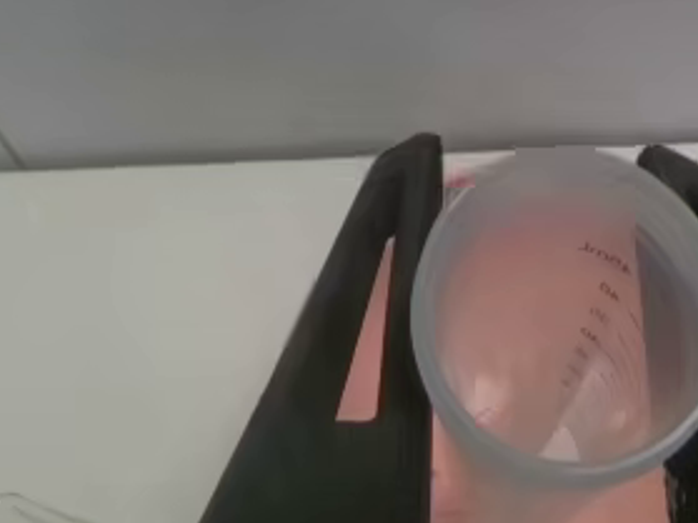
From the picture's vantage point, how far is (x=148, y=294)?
1.071ft

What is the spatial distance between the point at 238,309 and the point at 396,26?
0.396ft

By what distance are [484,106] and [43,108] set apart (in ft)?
0.57

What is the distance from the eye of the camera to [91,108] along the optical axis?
0.33 meters

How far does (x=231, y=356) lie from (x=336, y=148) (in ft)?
0.32

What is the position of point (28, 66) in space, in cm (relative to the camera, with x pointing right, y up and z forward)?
(-11.6, 7.2, 31.4)

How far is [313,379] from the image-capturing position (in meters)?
0.08

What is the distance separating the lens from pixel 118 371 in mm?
312

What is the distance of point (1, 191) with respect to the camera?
36.1 cm

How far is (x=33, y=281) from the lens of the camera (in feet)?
1.10

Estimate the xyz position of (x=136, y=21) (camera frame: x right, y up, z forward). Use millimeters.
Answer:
(-73, 84, 291)

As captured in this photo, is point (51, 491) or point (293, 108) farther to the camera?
point (293, 108)

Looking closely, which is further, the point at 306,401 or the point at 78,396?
the point at 78,396

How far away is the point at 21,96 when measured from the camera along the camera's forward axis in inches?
12.91

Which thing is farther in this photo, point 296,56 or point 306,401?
point 296,56

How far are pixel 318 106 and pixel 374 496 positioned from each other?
264 mm

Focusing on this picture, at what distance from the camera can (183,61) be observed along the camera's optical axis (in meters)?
0.30
